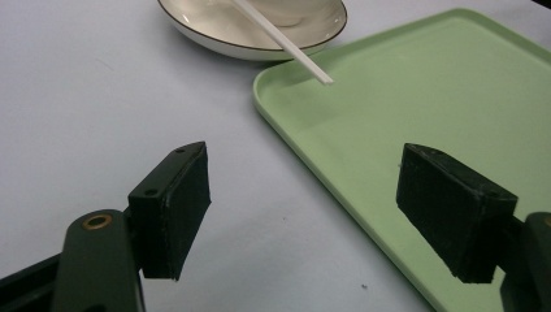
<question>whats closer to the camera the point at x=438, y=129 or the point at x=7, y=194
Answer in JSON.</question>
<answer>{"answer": "point at x=7, y=194"}</answer>
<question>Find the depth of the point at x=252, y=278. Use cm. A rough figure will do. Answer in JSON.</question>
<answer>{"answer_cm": 15}</answer>
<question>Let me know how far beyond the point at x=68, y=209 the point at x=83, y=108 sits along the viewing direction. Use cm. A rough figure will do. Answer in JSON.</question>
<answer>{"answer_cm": 4}</answer>
